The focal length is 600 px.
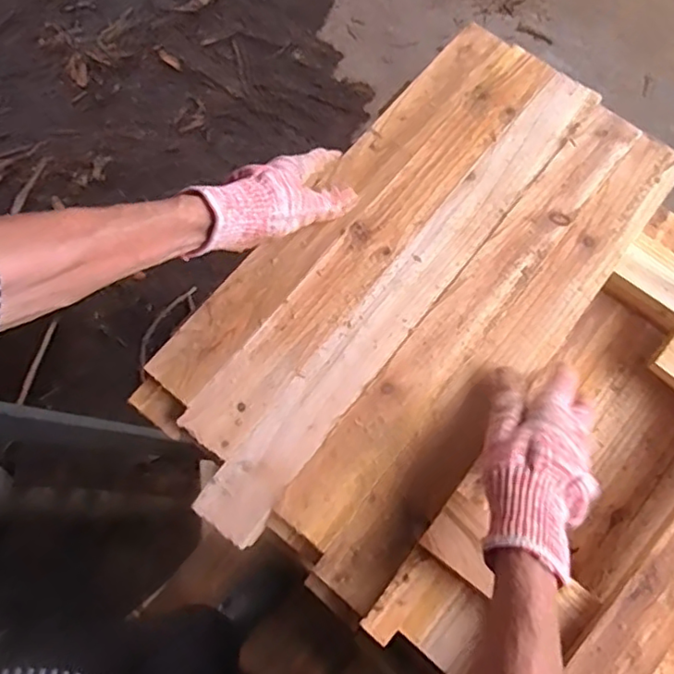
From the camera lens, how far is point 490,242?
1.711 feet

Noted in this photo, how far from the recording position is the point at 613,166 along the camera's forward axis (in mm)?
538

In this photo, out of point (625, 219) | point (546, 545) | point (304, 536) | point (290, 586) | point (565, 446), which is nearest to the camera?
point (546, 545)

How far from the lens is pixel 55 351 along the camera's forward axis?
2562 millimetres

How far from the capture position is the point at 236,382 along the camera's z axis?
501 mm

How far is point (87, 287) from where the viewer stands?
414 millimetres

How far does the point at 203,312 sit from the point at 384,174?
0.672ft

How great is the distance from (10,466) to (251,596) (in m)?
0.533

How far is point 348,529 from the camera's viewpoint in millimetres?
459

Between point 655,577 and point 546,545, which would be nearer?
point 546,545

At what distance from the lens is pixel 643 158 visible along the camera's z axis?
539 mm

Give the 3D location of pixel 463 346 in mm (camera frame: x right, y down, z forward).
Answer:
(106, 7, 495)

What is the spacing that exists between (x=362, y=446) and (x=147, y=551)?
1982 mm

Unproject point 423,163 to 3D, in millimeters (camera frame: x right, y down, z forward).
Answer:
(82, -163, 551)

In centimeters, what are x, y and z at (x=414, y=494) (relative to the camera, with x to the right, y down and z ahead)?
(6.1, 12.0, 46.3)

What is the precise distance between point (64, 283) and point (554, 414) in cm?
34.5

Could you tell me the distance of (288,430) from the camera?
1.598 feet

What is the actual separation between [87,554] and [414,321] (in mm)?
2037

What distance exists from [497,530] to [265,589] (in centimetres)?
90.3

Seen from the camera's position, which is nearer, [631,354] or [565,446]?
[565,446]

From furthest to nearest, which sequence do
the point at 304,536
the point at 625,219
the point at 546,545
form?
1. the point at 625,219
2. the point at 304,536
3. the point at 546,545

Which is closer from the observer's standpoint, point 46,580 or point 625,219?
point 625,219

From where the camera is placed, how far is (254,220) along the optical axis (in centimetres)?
46.7
